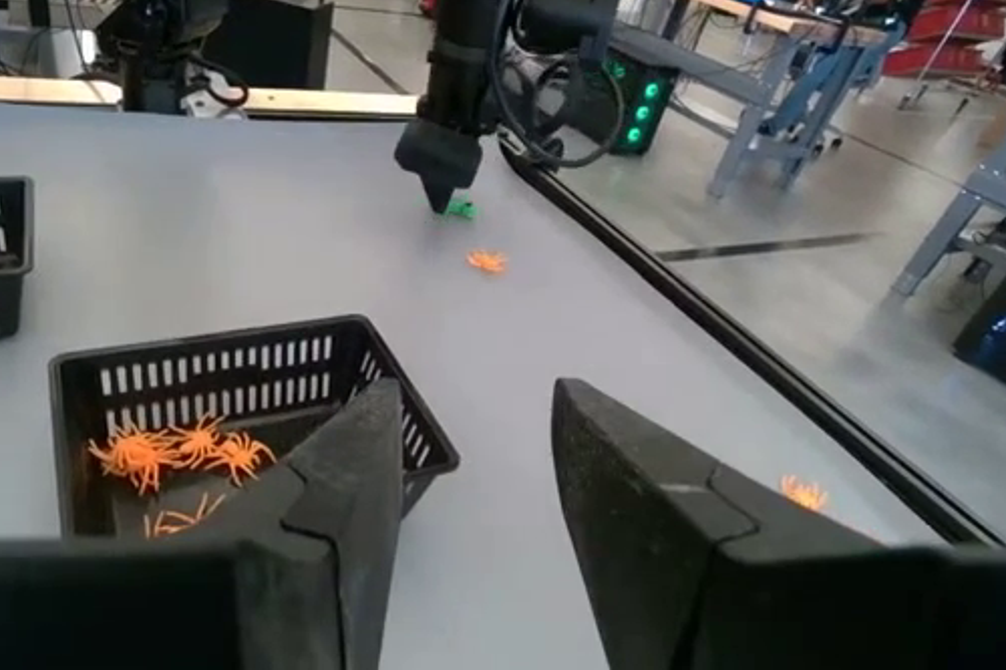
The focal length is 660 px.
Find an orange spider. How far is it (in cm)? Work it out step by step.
Pixel: (137, 451)
Opposite edges: (117, 475), (143, 430)
Span in pixels = √((143 - 117)² + (475 - 430)²) = 52 px
Physical span ≈ 2.3 cm
Depth = focal length × physical span / span in pixels = 660 × 2.3 / 52 = 29.2 cm
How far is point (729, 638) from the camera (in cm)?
5.8
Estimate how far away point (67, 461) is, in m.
0.251
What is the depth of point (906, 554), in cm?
4.1
